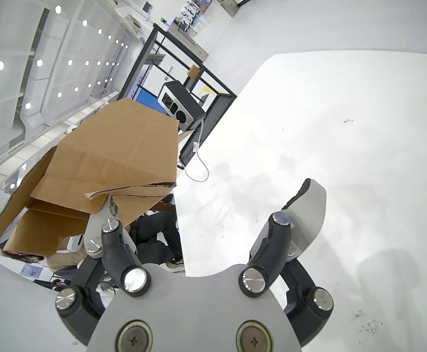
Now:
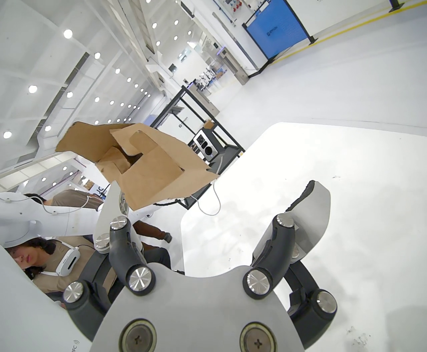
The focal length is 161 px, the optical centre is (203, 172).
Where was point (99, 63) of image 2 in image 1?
[63, 18]
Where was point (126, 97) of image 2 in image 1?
[101, 53]
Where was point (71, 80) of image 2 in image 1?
[37, 45]
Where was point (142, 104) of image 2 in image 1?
[121, 59]
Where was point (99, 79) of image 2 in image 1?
[66, 37]
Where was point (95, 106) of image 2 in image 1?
[70, 70]
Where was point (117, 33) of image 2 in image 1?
out of view
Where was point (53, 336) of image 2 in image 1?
[52, 323]
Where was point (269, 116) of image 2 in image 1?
[265, 53]
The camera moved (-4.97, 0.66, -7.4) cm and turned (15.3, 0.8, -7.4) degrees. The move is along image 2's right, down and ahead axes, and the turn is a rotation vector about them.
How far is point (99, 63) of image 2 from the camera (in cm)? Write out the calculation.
Match in image 1: (63, 18)
Lens distortion: too large to triangulate
Estimated depth ≈ 440.6 cm
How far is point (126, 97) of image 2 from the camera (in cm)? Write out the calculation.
Match in image 1: (101, 53)
Lens distortion: too large to triangulate
Estimated depth ≈ 565.5 cm
